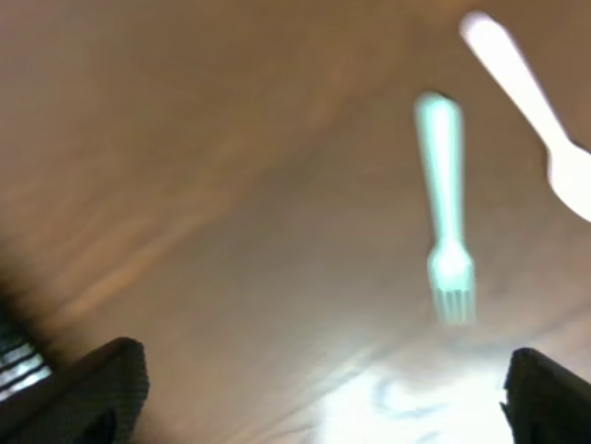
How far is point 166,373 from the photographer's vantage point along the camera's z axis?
37.7cm

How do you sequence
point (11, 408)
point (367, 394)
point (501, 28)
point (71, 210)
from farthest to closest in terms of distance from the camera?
point (71, 210) → point (367, 394) → point (501, 28) → point (11, 408)

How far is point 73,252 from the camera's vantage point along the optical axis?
38.1 cm

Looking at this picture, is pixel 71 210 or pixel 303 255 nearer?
pixel 303 255

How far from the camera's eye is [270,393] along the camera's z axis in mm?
362

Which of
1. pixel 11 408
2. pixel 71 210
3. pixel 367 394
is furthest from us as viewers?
pixel 71 210

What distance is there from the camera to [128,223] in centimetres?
36.8

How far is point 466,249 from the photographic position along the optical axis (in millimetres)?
320

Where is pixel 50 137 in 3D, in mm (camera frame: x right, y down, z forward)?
(-196, -68, 372)

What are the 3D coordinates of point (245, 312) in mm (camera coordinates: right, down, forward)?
(-39, 71, 358)

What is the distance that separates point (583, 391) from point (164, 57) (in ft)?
1.14

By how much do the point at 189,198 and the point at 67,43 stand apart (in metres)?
0.15

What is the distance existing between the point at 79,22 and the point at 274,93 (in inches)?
6.50

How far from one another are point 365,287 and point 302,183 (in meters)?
0.09

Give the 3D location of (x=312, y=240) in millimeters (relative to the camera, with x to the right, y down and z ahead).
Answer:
(13, 14, 341)

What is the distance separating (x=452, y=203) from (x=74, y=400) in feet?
0.95

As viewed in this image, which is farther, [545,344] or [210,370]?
[210,370]

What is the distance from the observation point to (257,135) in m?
0.34

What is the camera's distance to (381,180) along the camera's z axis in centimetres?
32.6

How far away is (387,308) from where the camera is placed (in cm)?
33.6

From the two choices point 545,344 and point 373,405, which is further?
point 373,405

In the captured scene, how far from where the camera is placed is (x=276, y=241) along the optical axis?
34.7 cm

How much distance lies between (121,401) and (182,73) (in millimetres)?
299
